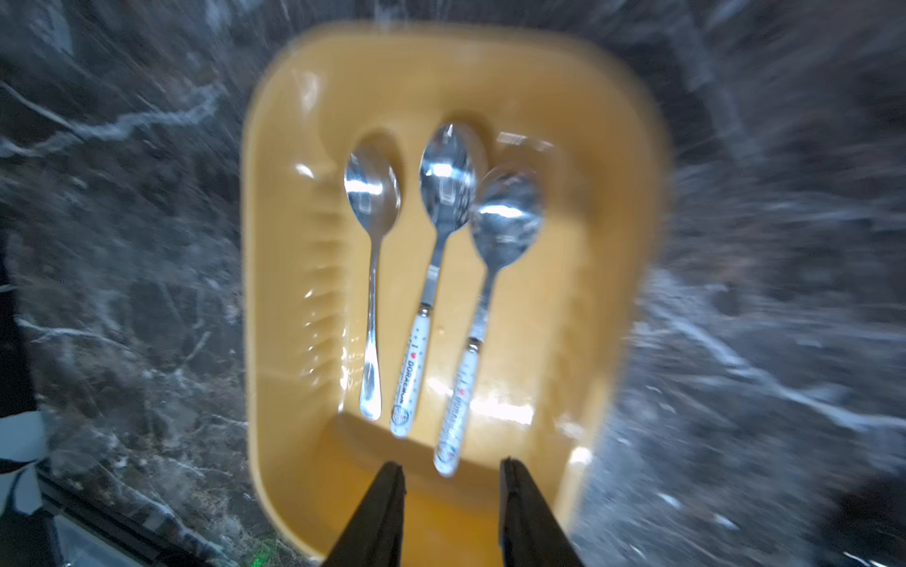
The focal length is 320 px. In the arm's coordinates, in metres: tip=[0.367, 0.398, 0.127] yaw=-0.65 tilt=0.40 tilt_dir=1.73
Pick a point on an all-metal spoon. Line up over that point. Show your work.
All-metal spoon: at (372, 295)
Spot straight below the gripper: (500, 351)
Offset right in the image: about -0.080 m
Offset up in the image: about 0.028 m
Image right, in the arm's axes = (cos(yaw), sin(yaw)) = (cos(-0.65), sin(-0.65)) = (0.796, -0.605)
Image up, in the arm's axes = (-sin(yaw), cos(yaw)) = (0.605, 0.796)
Move = offset right * image right + offset up * image up = -0.080 * (0.796, -0.605) + 0.028 * (0.605, 0.796) = (-0.047, 0.071) m
Goal = tip + move = (0.367, 0.398) + (-0.047, 0.071) = (0.320, 0.469) m
Length of the move = sqrt((-0.047)^2 + 0.071^2) = 0.085 m
Already lined up (within 0.02 m)? 0.085 >= 0.02, so no
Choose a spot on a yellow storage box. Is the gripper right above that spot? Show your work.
Yellow storage box: at (589, 295)
Spot straight below the gripper: (500, 351)
Offset right in the image: about 0.045 m
Offset up in the image: about 0.037 m
Image right, in the arm's axes = (cos(yaw), sin(yaw)) = (cos(-0.65), sin(-0.65)) = (0.796, -0.605)
Image up, in the arm's axes = (-sin(yaw), cos(yaw)) = (0.605, 0.796)
Move = offset right * image right + offset up * image up = 0.045 * (0.796, -0.605) + 0.037 * (0.605, 0.796) = (0.058, 0.002) m
Goal = tip + move = (0.367, 0.398) + (0.058, 0.002) = (0.425, 0.400) m
Length of the move = sqrt(0.058^2 + 0.002^2) = 0.058 m
Lined up (within 0.02 m)? 0.058 >= 0.02, so no
